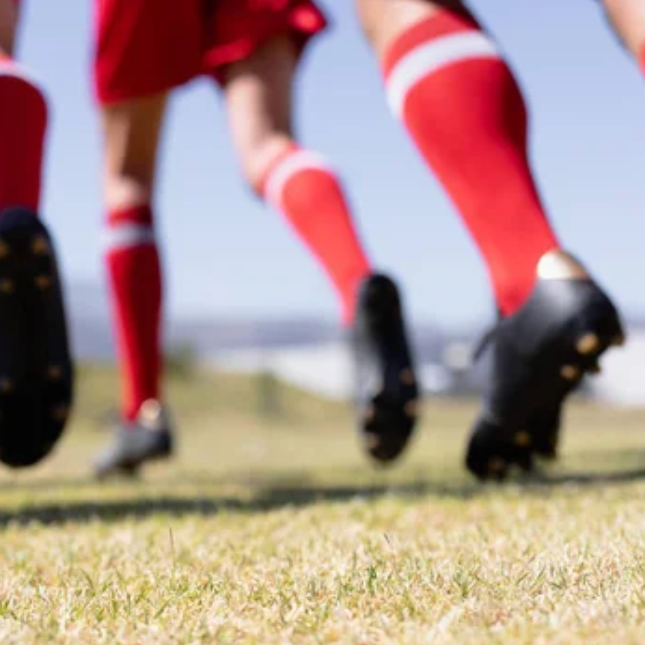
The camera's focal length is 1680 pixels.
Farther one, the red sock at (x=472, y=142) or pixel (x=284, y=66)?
I'd go with pixel (x=284, y=66).

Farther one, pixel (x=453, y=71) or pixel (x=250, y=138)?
I'd go with pixel (x=250, y=138).

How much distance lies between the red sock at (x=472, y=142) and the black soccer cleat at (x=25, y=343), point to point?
About 0.54 m, straight-line.

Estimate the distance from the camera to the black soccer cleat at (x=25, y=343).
1.85 m.

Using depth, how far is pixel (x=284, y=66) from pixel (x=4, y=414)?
It comes to 0.94 m.

